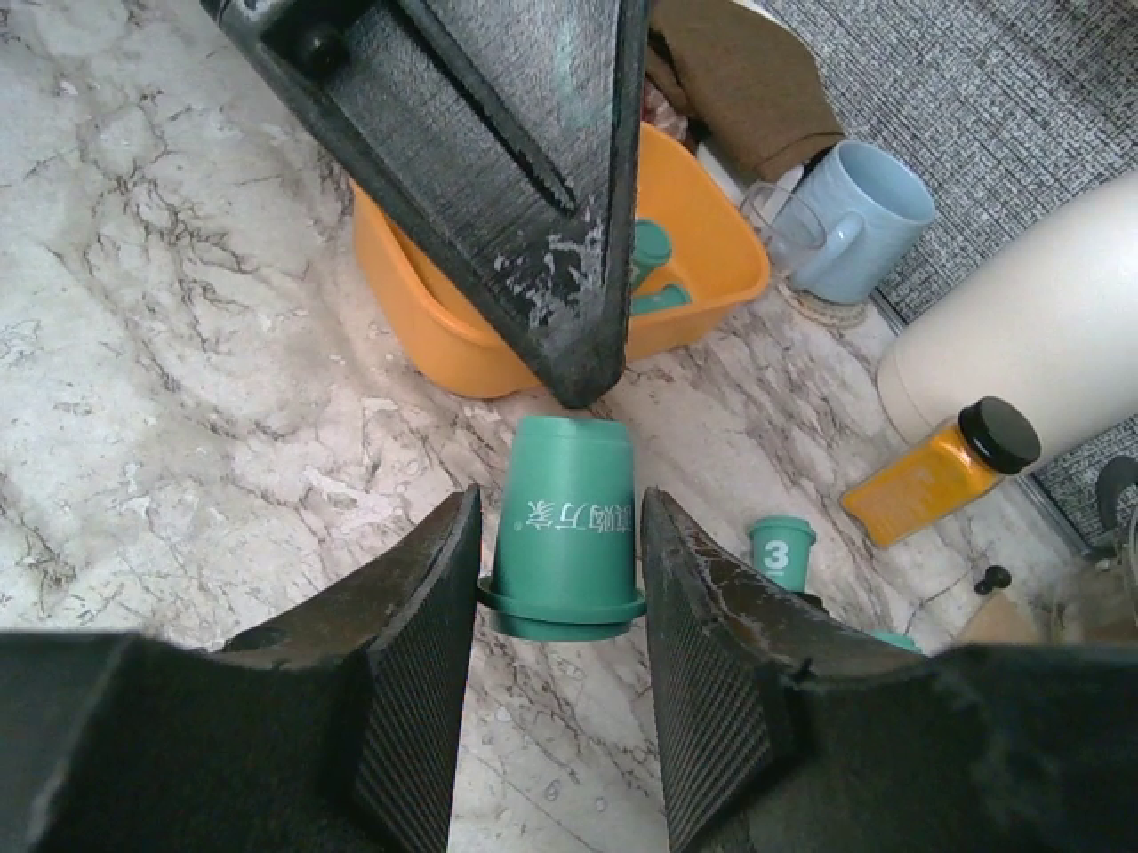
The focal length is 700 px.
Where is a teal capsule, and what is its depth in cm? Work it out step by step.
Position in the image: (566, 525)
Opposite edges: (560, 416), (560, 640)
Size in pixels = 640 - 416 = 224 px
Physical size ~ 4.2 cm
Depth = focal length * physical size / size in pixels = 700 * 4.2 / 224 = 13.1 cm
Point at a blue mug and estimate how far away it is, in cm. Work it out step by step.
Position in the image: (850, 210)
Opposite edges: (800, 184), (894, 265)
Size in pixels = sqrt((894 - 800)**2 + (265 - 184)**2) = 124 px
Physical size ~ 9.4 cm
Depth = focal length * physical size / size in pixels = 700 * 9.4 / 124 = 53.1 cm
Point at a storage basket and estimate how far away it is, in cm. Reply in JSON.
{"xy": [721, 240], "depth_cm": 46.6}
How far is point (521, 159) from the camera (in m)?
0.118
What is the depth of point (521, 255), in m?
0.124
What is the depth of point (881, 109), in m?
0.616
